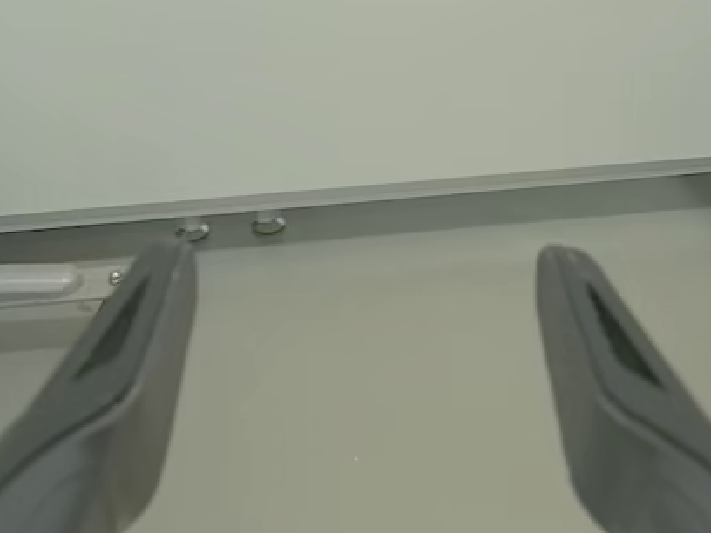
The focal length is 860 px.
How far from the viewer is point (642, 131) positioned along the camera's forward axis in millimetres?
920

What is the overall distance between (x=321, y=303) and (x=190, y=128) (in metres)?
0.225

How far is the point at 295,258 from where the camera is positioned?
95.6 centimetres

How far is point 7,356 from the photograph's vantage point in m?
0.839

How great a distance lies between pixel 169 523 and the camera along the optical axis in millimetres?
686

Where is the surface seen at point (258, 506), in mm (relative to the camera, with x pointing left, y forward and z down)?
(78, 698, 193)

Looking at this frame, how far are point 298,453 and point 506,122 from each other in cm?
40.5

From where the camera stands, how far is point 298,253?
0.961 m

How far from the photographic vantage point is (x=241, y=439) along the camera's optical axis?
752 mm

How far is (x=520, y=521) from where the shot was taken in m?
0.680

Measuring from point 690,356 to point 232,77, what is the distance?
0.512 metres

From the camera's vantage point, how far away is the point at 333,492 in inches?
27.83

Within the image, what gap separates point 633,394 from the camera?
0.291 ft

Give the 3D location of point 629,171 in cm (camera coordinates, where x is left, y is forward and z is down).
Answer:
(-30.4, 95.0, -10.6)

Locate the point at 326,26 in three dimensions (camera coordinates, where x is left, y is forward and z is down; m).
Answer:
(0.027, 0.809, -0.230)

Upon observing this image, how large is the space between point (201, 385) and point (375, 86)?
1.114 feet

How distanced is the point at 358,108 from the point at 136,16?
234 millimetres

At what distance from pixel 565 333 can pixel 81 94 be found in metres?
0.798
